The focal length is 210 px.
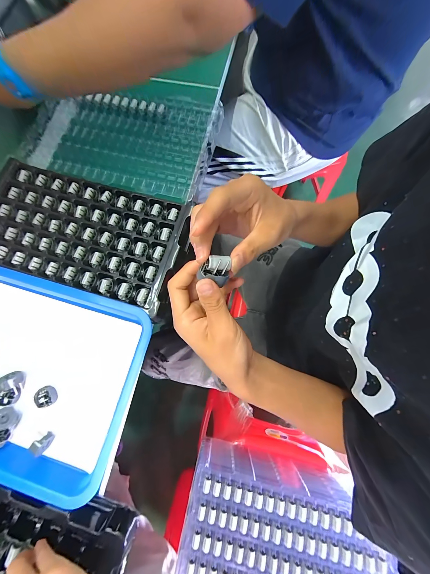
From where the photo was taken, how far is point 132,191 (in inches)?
15.11

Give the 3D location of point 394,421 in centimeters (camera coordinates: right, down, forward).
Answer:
(15.3, 11.4, 18.0)

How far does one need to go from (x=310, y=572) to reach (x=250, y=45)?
1141 millimetres

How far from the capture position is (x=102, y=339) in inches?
15.93

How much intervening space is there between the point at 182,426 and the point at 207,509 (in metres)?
0.60

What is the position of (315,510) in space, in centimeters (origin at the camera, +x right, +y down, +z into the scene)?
(18.5, 40.8, 38.9)

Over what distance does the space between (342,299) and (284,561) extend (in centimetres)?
48.1

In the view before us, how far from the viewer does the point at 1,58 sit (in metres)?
0.31

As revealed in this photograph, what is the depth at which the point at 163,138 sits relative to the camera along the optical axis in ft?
1.39

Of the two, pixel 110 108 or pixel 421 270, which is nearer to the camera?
pixel 421 270

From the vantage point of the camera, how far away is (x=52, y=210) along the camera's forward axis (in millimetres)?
378

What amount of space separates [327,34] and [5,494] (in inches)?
34.06

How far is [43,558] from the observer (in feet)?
0.76

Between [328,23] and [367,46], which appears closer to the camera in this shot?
[328,23]

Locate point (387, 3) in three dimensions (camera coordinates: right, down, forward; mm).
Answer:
(300, -494, 370)

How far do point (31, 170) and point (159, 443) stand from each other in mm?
1043

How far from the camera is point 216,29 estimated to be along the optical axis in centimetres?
35.6

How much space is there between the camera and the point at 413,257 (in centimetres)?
18.1

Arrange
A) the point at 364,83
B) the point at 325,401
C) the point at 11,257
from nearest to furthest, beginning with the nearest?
the point at 325,401
the point at 11,257
the point at 364,83

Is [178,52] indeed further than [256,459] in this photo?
No

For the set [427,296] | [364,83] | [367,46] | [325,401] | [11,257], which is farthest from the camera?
[364,83]

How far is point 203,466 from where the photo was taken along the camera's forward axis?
41.7cm

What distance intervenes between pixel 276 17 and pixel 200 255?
561 millimetres
